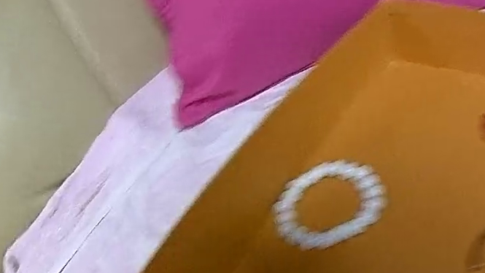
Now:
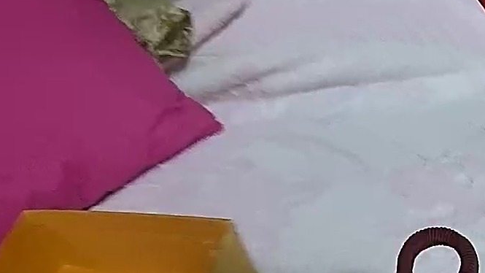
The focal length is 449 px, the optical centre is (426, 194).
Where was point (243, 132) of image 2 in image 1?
out of view
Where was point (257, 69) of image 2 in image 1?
out of view
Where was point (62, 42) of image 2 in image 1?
out of view
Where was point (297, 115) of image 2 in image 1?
out of view
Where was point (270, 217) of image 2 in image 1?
out of view
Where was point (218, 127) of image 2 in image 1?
out of view
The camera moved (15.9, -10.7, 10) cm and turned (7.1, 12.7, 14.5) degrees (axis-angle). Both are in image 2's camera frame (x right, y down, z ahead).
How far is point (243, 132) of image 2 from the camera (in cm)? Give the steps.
In image 1: out of view, so can't triangulate
Estimated depth ≈ 43.5 cm
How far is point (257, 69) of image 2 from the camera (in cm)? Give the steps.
In image 1: out of view, so can't triangulate
Estimated depth ≈ 50.8 cm
